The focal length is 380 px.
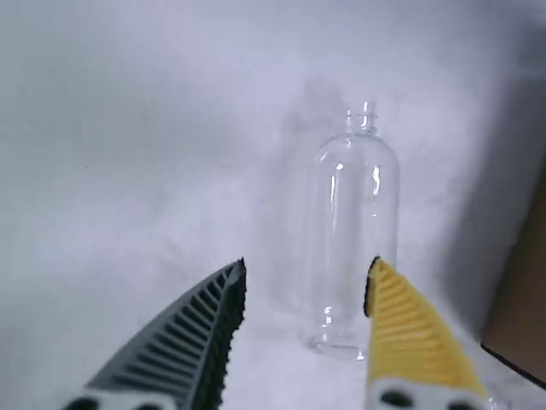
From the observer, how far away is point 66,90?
183 mm

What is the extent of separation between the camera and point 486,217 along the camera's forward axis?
205mm

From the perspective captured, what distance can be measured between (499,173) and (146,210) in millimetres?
184

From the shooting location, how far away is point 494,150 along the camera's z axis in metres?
0.206

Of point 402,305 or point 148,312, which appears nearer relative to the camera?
point 402,305

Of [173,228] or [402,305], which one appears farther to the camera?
[173,228]

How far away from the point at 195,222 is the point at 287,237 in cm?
4.6

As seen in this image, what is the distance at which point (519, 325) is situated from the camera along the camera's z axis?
179 millimetres

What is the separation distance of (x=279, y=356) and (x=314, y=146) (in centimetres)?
10.7

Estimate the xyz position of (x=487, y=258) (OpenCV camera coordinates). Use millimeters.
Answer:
(113, 28, 205)

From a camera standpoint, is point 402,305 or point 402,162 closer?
point 402,305

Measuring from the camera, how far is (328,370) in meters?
0.196

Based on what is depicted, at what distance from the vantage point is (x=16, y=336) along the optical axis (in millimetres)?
180

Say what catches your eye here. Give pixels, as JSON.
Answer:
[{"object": "clear capless bottle", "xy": [350, 231]}]

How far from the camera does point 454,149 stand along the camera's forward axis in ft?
0.669

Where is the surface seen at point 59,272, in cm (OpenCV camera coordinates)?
(-10.1, 3.1, 18.2)

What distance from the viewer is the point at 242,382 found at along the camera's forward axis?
192 millimetres

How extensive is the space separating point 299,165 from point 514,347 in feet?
0.431
